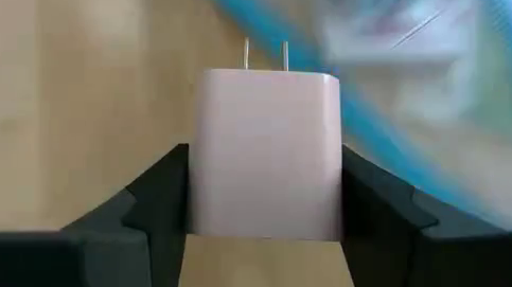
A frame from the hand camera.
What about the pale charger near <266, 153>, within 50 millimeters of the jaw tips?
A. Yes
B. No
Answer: A
